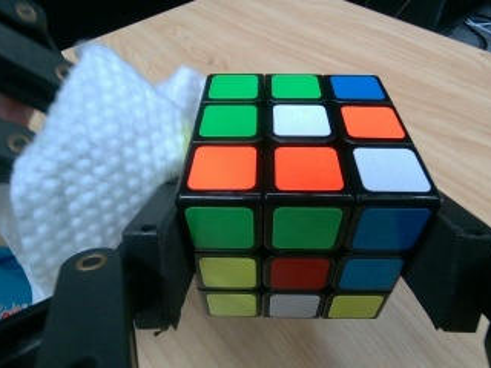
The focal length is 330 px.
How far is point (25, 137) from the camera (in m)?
0.085
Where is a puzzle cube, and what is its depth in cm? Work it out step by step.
Pixel: (309, 195)
Opposite edges: (177, 196), (439, 196)
Span in the image = 439 − 177 = 262 px
Physical span ≈ 5.1 cm
Distance = focal length × physical span ÷ span in the image = 330 × 5.1 ÷ 262 = 6.4 cm
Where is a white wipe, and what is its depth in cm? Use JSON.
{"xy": [103, 154], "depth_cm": 8.6}
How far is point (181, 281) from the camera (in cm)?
7.2
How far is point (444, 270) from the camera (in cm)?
6.5
